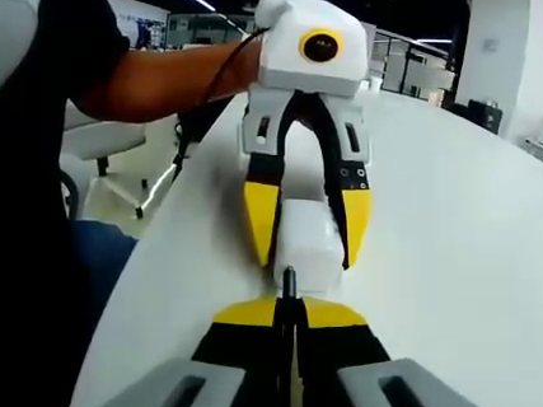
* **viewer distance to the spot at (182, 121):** 1.217 m.
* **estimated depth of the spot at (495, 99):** 1.907 m.
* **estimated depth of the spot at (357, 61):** 0.149 m.
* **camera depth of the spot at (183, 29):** 5.006 m.
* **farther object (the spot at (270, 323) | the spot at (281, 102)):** The spot at (281, 102).
